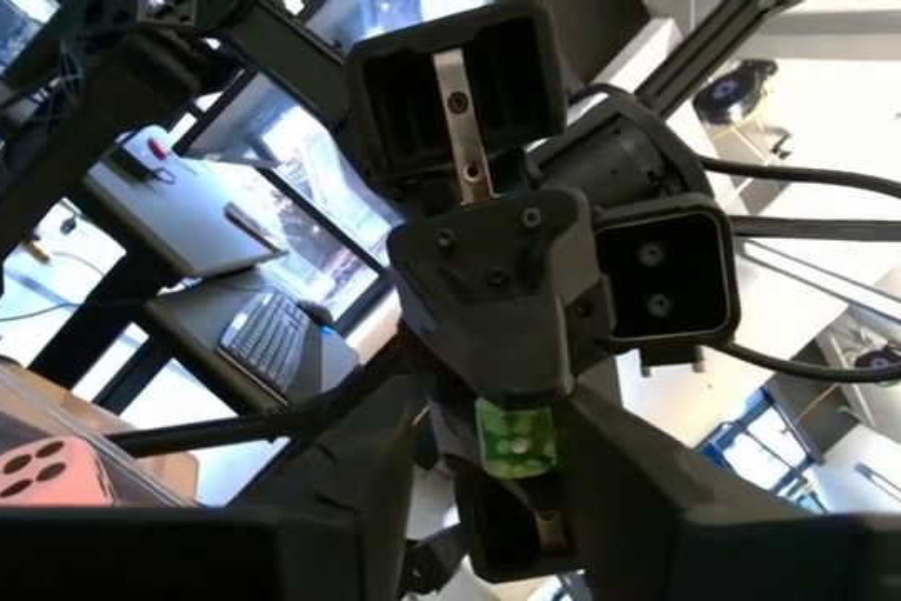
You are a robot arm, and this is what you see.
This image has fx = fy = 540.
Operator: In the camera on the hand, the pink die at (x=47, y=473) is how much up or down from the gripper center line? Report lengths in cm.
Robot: Shift 18.8 centimetres down to line up.
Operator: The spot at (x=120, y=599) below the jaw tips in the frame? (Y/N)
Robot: Y.
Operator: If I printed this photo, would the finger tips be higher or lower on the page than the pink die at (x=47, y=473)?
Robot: The finger tips are higher in the photo.
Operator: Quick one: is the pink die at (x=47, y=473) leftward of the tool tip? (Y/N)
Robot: Y
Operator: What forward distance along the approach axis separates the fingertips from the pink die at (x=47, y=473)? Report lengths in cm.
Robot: 22.3 centimetres more.
